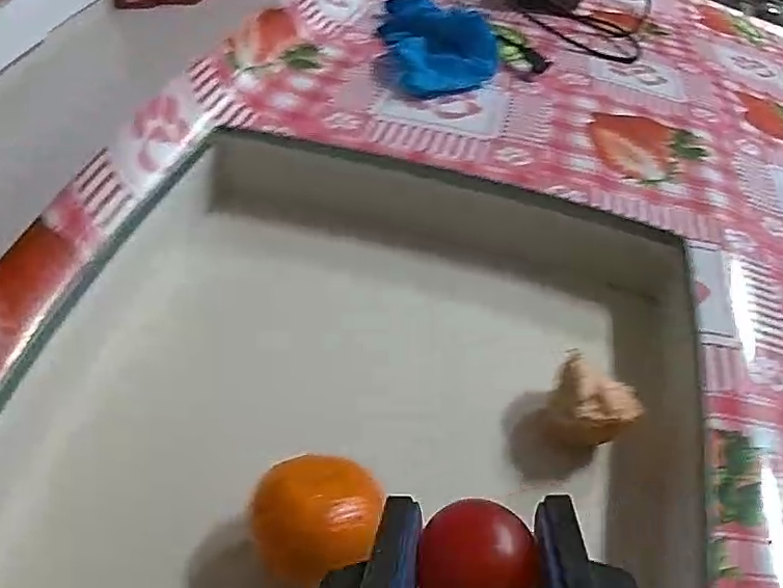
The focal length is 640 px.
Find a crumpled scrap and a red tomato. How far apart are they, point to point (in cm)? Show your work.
Crumpled scrap: at (588, 404), depth: about 19.5 cm
Red tomato: at (476, 563), depth: about 10.3 cm
Offset in the image plane: about 4.0 cm
Depth offset = 19.5 - 10.3 = 9.2 cm
Total distance = sqrt(offset in the image plane^2 + depth offset^2) = sqrt(4.0^2 + 9.2^2) = 10.0 cm
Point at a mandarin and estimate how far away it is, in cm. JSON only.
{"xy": [315, 516], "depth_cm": 14.5}
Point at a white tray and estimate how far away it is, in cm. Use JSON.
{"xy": [385, 314], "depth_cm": 23.8}
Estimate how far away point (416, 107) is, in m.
0.350
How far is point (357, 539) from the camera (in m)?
0.146
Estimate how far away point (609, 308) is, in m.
0.259
